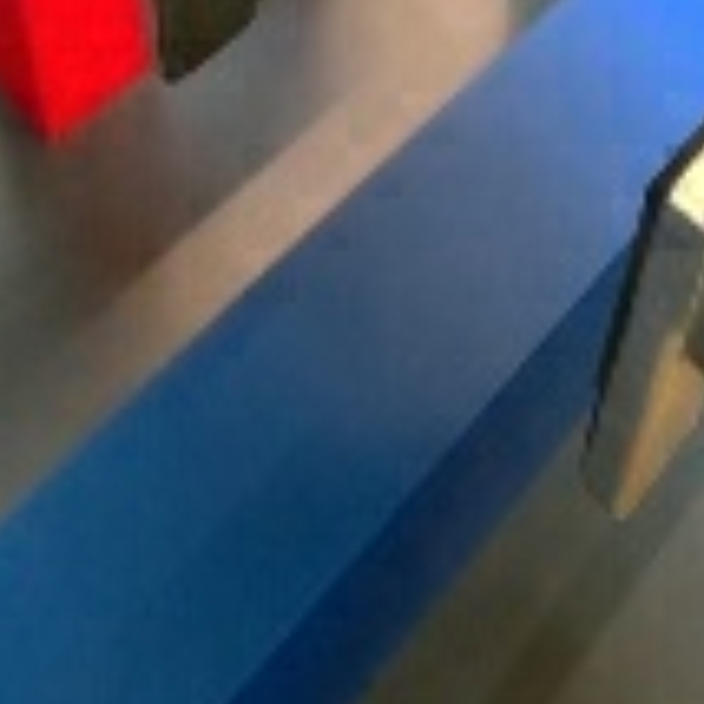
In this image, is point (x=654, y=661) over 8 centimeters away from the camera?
Yes.
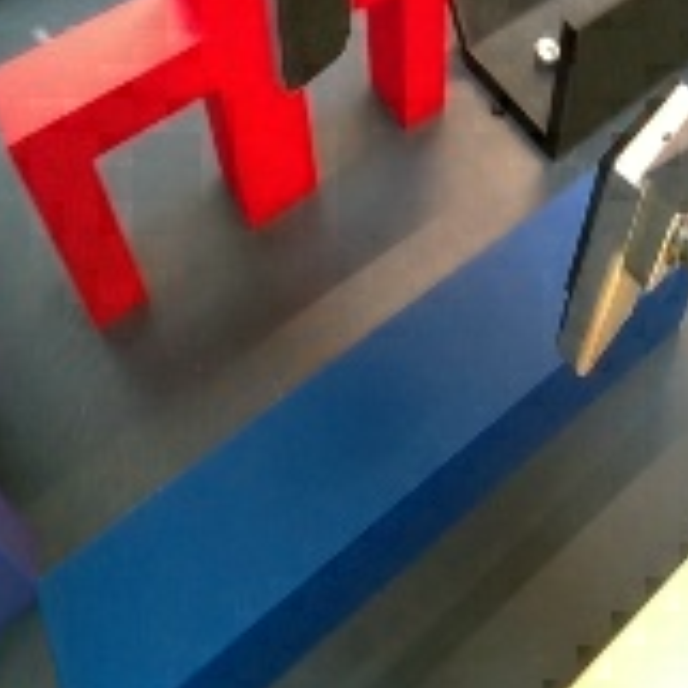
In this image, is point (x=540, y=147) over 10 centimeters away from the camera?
Yes.
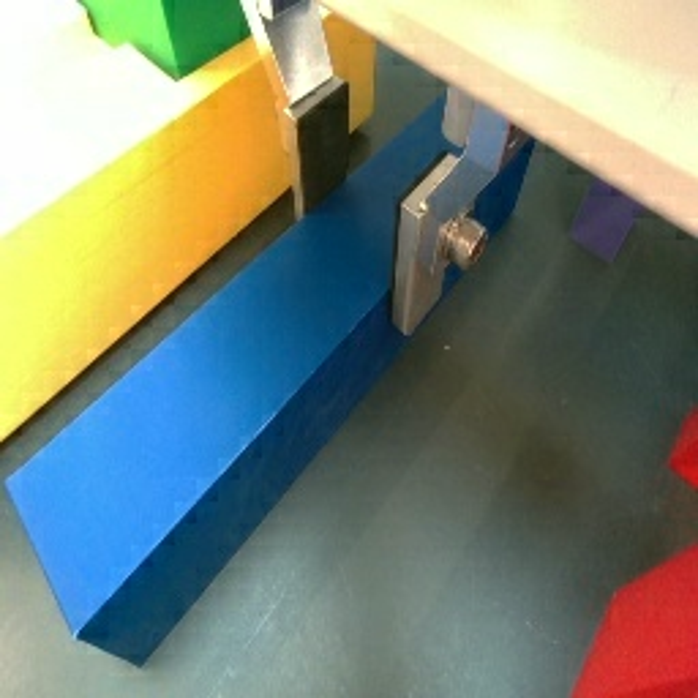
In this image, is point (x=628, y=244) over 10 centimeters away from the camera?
Yes.
